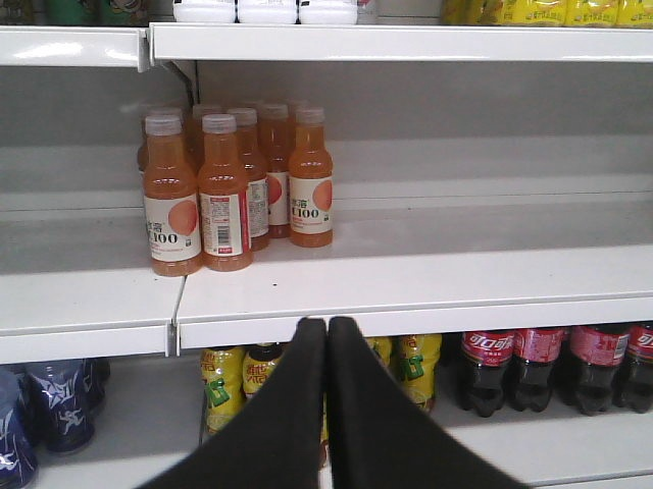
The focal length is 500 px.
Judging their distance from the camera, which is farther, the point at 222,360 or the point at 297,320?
the point at 222,360

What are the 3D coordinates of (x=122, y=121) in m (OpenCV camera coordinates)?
(-0.316, -0.169, 0.796)

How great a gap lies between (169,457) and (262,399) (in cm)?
77.5

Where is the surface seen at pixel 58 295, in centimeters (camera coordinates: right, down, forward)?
(-31.0, 7.8, 59.4)

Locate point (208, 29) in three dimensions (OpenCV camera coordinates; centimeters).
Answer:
(-9.9, -17.2, 43.4)

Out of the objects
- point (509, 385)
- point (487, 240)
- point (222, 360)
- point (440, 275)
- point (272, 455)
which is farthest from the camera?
point (509, 385)

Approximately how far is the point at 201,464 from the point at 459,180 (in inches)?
35.15

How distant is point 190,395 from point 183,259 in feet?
1.158

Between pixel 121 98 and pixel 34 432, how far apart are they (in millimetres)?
503

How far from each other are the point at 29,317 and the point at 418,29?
0.499m

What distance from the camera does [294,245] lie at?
0.746 m

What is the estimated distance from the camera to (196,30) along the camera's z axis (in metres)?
0.433

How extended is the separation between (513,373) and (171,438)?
0.554m

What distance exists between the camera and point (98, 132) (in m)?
0.797

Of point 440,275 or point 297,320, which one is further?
point 440,275

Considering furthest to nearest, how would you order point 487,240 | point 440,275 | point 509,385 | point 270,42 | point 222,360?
point 509,385, point 487,240, point 222,360, point 440,275, point 270,42

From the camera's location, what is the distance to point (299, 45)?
450mm

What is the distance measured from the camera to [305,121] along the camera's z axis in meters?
0.684

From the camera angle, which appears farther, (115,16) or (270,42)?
(115,16)

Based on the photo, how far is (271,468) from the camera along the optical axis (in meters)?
0.061

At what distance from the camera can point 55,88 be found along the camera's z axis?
0.763 metres

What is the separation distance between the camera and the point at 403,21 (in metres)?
0.787

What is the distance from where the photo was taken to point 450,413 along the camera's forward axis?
84.3 centimetres
